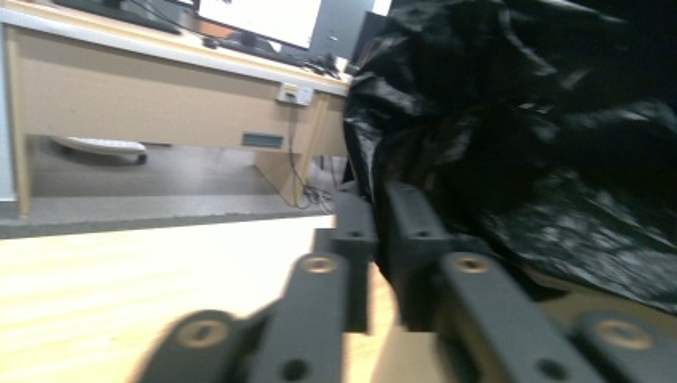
<question>Is pixel column 176, row 238 more in the foreground than pixel column 171, row 18? Reply YES or NO.</question>
<answer>YES</answer>
<question>Pixel column 50, row 201 is how far from the camera?</question>
<answer>~1.40m</answer>
<question>Pixel column 53, row 102 or pixel column 216, row 276, farther from camera?</question>
<answer>Pixel column 53, row 102</answer>
<question>Which of pixel column 5, row 201 or pixel column 316, row 115 is the shorter distance from the camera?</question>
<answer>Pixel column 5, row 201</answer>
